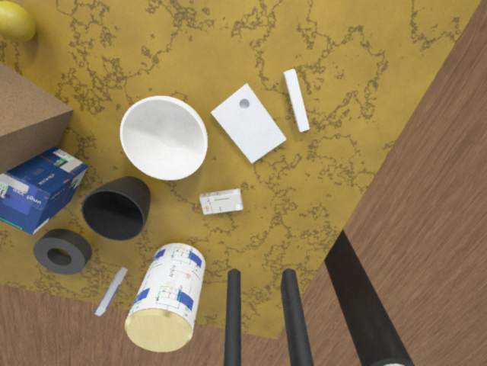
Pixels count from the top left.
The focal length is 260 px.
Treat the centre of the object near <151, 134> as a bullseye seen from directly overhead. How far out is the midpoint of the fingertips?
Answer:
about 9.0 cm
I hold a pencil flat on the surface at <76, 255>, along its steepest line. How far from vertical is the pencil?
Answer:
about 90 deg
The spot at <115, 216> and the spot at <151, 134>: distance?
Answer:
about 11.4 cm
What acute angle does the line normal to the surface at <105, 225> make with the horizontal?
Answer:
about 8 deg
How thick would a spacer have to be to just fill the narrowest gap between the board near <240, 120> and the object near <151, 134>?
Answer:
about 1.5 cm
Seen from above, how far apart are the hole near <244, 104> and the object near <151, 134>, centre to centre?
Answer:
about 8.4 cm
